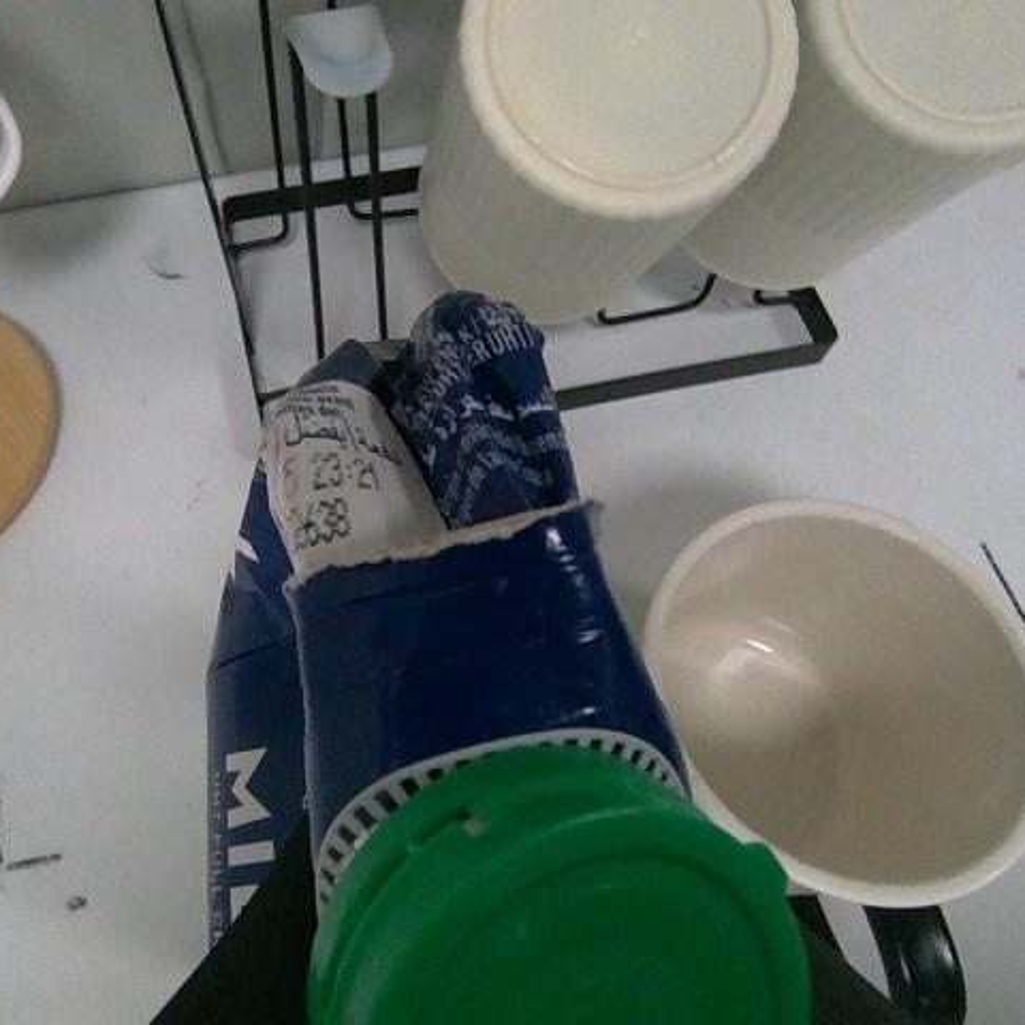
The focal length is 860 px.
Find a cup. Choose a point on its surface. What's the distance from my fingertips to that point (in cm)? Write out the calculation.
Where the fingertips would meet: at (464, 705), depth ≈ 10.2 cm
Cup: at (855, 692), depth ≈ 25.8 cm
Forward = object depth - fingertip depth = 25.8 - 10.2 = 15.6 cm
Right of the fingertips ≈ 13.3 cm
Down from the fingertips ≈ 3.0 cm
Straight-line distance = sqrt(forward^2 + right^2 + down^2) = sqrt(15.6^2 + 13.3^2 + 3.0^2) = 20.7 cm
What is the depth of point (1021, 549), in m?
0.309
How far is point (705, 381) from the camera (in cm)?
33.9
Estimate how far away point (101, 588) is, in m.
0.303
